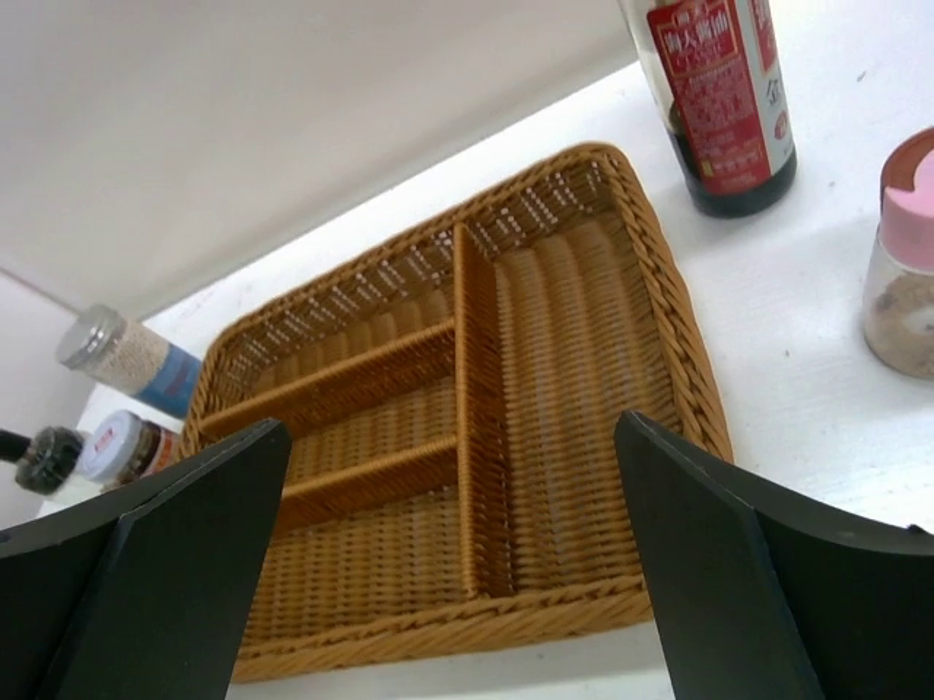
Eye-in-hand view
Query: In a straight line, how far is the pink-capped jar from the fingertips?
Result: ~0.201 m
